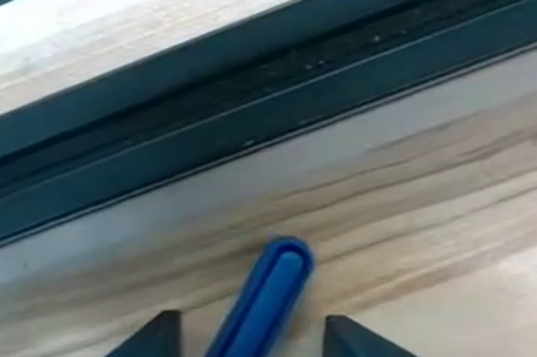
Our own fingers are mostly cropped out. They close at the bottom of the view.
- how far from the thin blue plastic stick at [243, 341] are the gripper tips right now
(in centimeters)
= 0.8
